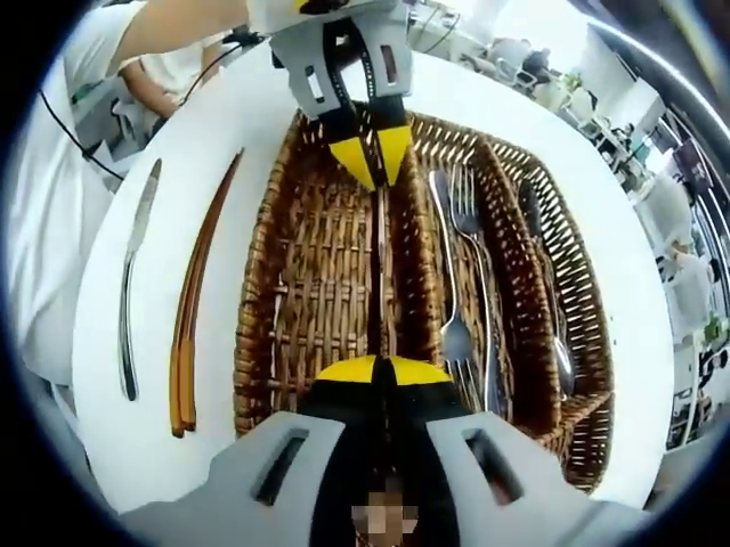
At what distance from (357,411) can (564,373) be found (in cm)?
16.6

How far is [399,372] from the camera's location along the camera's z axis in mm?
92

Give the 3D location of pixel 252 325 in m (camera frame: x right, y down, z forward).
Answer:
(-0.052, 0.029, 0.087)

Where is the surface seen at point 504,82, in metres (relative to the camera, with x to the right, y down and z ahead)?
(1.321, -1.823, 1.817)

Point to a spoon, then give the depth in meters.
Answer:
(565, 367), 0.130 meters

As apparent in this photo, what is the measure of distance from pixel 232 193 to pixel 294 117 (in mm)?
77

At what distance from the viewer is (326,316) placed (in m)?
0.137

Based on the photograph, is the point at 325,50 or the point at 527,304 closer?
the point at 325,50

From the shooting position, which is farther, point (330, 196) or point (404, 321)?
point (330, 196)

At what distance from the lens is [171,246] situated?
13.1 cm

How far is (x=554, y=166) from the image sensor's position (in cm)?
33.1

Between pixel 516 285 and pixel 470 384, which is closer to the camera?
pixel 470 384

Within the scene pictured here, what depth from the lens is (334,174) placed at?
187mm

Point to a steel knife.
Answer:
[127,298]

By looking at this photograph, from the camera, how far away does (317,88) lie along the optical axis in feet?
0.377

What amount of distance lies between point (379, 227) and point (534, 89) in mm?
3576

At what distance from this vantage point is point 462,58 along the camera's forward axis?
175.0 centimetres

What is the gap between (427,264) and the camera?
0.390 feet

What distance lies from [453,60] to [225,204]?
255.3 cm
